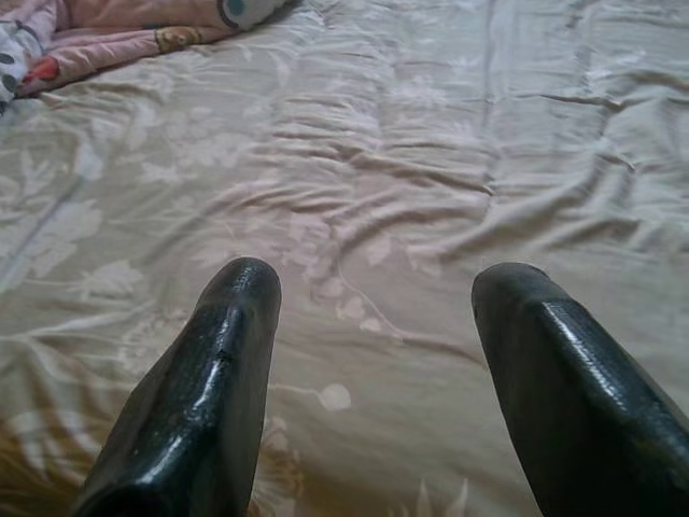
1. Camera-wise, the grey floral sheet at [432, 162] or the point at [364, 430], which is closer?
The point at [364, 430]
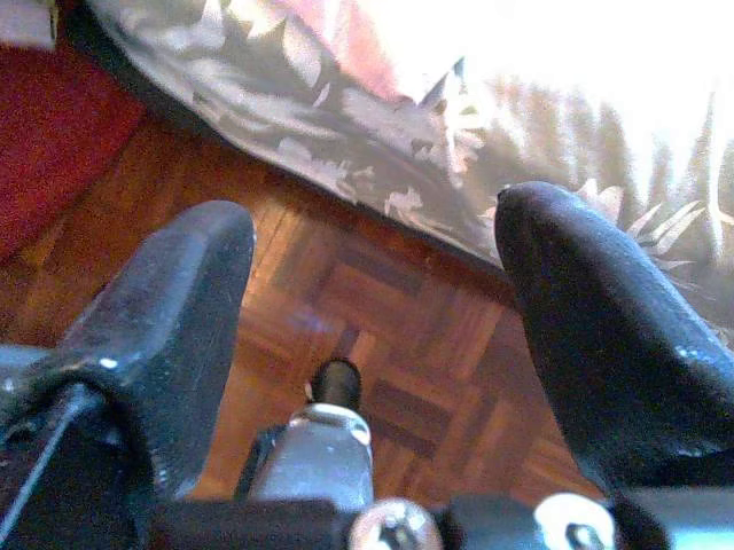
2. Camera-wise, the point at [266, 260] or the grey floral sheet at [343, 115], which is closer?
The grey floral sheet at [343, 115]
